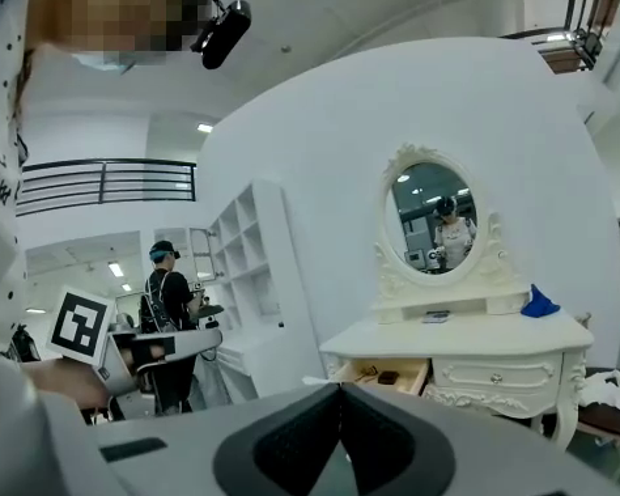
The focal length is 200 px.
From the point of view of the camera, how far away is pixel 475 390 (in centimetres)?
37.5

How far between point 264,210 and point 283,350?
1.02 m

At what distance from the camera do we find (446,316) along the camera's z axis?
2.333 ft

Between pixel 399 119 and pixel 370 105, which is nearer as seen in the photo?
pixel 399 119

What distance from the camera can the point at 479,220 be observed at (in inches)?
27.08

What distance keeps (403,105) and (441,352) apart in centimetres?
120.5

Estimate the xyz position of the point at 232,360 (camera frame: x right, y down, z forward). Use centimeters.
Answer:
(-55.4, 74.0, 118.3)

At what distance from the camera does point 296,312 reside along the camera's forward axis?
1.41 m

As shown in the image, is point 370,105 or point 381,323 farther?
point 370,105

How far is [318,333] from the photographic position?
142.8 cm

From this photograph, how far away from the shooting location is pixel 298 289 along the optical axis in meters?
1.48

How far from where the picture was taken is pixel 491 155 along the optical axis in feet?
2.12

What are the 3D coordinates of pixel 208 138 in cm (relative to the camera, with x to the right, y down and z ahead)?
(-167.6, -183.5, 304.7)

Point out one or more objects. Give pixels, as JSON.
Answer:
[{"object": "oval mirror", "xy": [433, 217]}]

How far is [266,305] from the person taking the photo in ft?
6.24

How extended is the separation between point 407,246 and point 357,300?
0.45 m

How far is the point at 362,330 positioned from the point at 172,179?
418.5 centimetres

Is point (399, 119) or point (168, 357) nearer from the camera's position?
point (168, 357)
